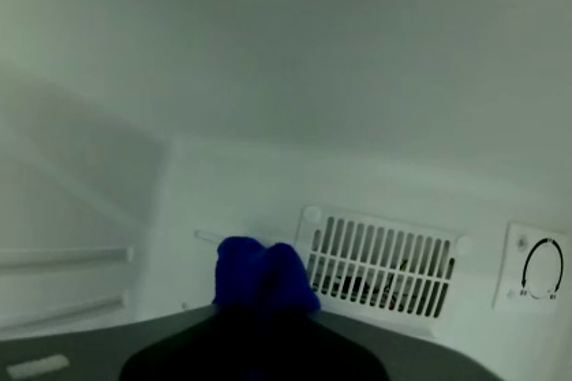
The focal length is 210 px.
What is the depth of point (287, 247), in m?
0.106
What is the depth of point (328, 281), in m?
0.115
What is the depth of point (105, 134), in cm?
11.2
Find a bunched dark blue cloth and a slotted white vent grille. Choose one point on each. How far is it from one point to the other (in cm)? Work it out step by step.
Bunched dark blue cloth: at (261, 273), depth ≈ 10.3 cm
Slotted white vent grille: at (381, 264), depth ≈ 10.7 cm
Offset in the image plane ≈ 6.9 cm
Depth offset = 10.7 − 10.3 = 0.4 cm
Total distance = √(offset in the image plane² + depth offset²) = √(6.9² + 0.4²) = 6.9 cm
